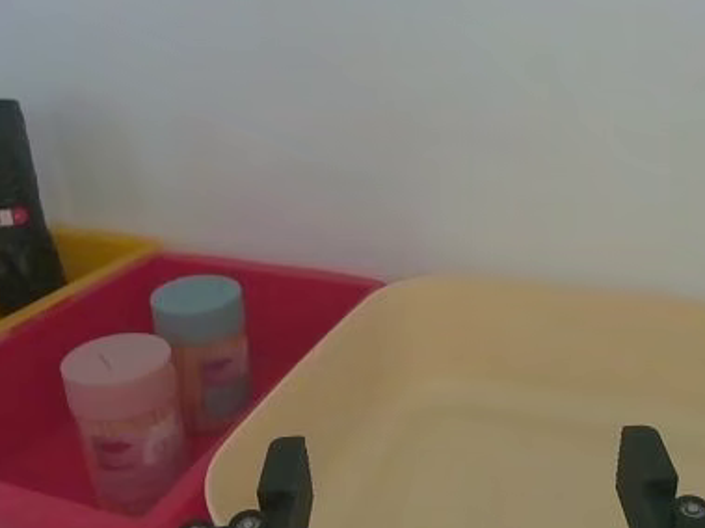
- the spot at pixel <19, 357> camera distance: 41.4 cm.
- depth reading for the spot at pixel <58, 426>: 44.1 cm.
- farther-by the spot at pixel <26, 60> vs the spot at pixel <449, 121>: 11.4 cm.
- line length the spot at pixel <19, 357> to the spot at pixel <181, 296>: 9.3 cm.
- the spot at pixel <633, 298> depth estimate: 39.9 cm.
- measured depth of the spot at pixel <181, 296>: 41.4 cm.
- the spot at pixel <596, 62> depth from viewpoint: 38.0 cm.
